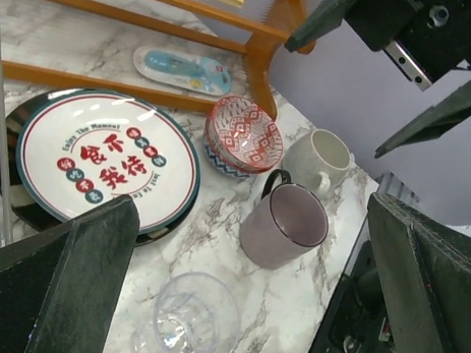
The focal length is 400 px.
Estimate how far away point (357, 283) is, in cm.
58.5
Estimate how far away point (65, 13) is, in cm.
59.7
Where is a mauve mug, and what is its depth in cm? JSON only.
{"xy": [269, 228], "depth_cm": 47.6}
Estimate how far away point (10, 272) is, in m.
0.08
